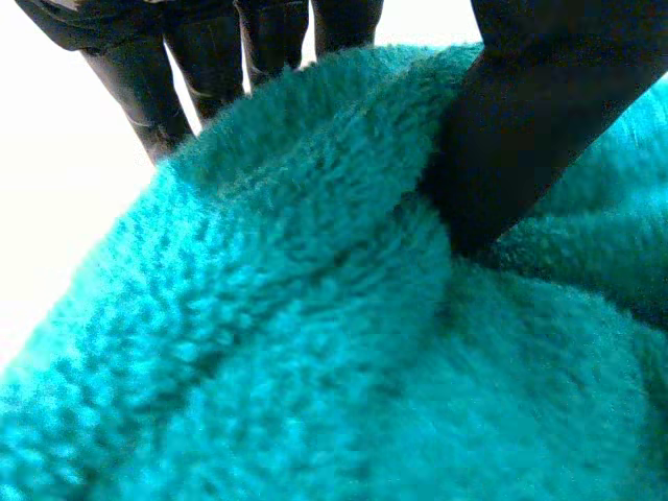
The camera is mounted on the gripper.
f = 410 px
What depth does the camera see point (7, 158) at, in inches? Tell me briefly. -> The camera is separated from point (7, 158) by 17.3 in.
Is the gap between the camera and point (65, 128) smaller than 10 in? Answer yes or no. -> no
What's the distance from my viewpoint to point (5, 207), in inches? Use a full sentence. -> The distance between the camera and point (5, 207) comes out to 17.6 in.
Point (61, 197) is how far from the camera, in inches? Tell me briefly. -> Measured from the camera, point (61, 197) is 18.2 in away.
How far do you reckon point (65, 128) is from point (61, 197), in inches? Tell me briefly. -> The Euclidean distance from point (65, 128) to point (61, 197) measures 3.0 in.
